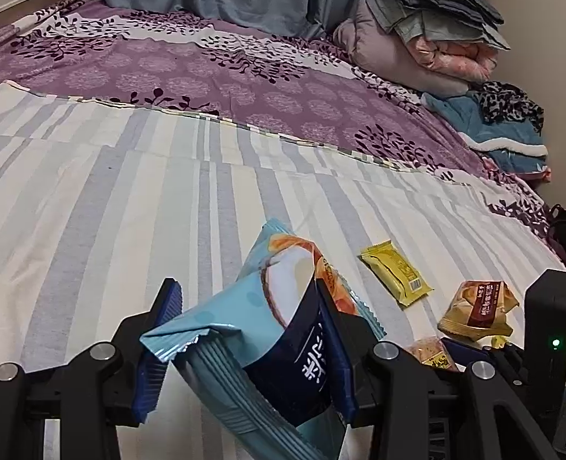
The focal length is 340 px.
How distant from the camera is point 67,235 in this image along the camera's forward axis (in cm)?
24.2

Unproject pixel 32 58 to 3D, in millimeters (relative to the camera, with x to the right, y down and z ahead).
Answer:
(-586, -402, 555)

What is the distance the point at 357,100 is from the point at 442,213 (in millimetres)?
574

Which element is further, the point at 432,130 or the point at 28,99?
the point at 432,130

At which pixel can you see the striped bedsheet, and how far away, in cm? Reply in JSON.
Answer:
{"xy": [38, 239], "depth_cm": 22.6}

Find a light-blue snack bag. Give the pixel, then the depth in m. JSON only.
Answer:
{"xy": [278, 327], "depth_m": 0.088}

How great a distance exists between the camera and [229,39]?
985mm

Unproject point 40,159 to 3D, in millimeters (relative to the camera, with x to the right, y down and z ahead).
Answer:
(-269, -76, 299)

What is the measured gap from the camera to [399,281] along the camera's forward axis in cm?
31.4

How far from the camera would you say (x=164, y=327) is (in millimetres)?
77

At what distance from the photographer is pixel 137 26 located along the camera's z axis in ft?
2.83

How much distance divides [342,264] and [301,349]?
0.802ft

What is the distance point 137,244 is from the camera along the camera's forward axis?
10.40 inches

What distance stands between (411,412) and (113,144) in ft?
1.55

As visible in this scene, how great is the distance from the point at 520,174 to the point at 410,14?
737 mm

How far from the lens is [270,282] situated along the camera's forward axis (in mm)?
99

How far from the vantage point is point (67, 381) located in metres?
0.06

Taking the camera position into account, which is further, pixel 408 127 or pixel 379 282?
pixel 408 127
